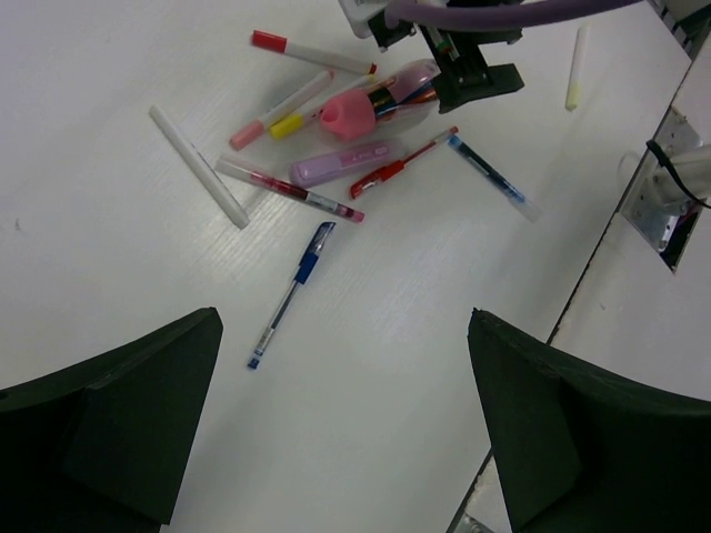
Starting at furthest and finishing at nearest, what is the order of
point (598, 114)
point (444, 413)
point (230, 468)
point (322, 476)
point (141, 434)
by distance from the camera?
point (598, 114), point (444, 413), point (322, 476), point (230, 468), point (141, 434)

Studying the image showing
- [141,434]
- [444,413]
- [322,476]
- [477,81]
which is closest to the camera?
[141,434]

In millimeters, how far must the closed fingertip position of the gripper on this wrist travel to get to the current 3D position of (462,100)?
212

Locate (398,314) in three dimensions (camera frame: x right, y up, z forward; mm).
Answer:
(38, -48, 431)

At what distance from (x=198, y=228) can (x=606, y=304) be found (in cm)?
47.9

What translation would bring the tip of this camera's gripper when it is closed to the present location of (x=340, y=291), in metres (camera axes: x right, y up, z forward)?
(-0.011, -0.005, 0.262)

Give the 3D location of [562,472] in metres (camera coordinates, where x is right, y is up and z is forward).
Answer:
(0.039, -0.039, 0.082)

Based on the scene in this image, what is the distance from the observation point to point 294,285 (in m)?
0.393

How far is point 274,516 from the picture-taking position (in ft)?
1.220

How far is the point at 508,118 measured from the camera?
506mm

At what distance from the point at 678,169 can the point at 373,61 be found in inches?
16.52

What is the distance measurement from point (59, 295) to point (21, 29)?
0.207 metres

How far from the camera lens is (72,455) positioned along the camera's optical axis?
0.249 feet

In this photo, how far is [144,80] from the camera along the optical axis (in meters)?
0.362

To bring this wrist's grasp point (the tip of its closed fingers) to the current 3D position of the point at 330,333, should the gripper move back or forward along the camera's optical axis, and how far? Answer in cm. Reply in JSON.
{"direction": "forward", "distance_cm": 25.5}

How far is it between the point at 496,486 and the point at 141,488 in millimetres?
440

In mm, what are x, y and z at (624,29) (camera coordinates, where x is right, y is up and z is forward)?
(370, 331, 600)

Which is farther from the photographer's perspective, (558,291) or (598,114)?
(598,114)

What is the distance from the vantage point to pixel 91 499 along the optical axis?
0.081m

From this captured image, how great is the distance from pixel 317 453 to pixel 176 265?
206 millimetres

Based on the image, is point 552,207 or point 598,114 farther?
point 598,114

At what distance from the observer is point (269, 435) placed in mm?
376

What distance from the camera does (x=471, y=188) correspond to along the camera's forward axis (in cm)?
47.7

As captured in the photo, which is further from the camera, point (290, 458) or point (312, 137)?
point (312, 137)

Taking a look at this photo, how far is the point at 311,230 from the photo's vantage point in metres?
0.406

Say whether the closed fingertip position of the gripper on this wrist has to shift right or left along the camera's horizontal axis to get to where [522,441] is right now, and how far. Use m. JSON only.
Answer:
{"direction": "right", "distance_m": 0.045}

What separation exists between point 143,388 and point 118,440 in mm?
13
